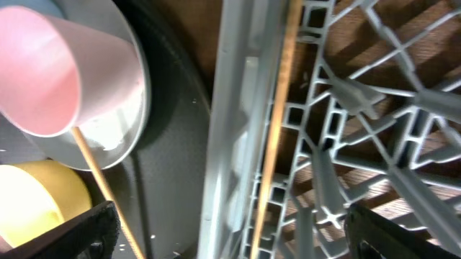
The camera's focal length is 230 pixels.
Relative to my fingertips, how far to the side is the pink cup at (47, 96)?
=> Left by 13.5 cm.
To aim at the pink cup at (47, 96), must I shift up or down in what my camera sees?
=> Up.
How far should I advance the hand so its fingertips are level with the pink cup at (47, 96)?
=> About 9.4 cm.
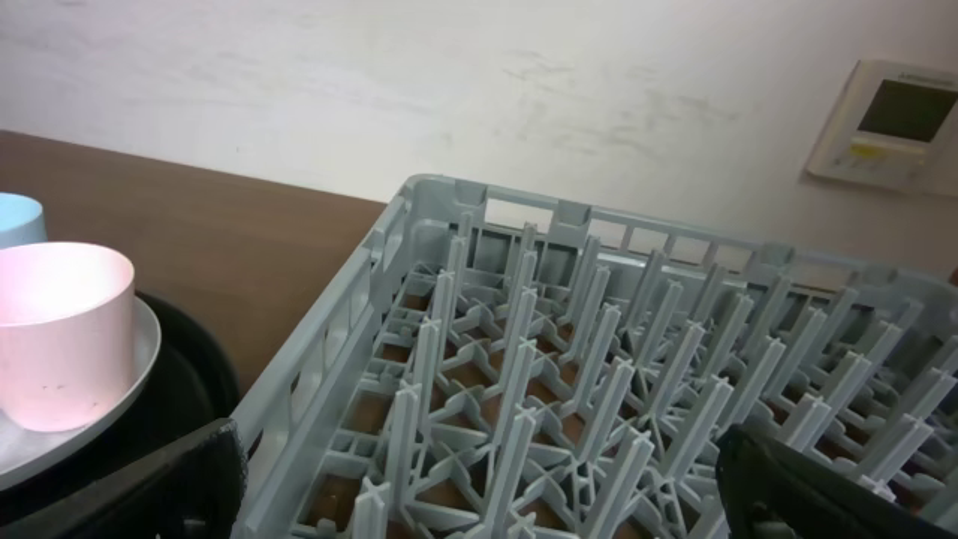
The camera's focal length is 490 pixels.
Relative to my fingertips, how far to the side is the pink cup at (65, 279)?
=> Left by 23.2 cm.
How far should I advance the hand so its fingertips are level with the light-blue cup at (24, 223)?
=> About 19.2 cm.
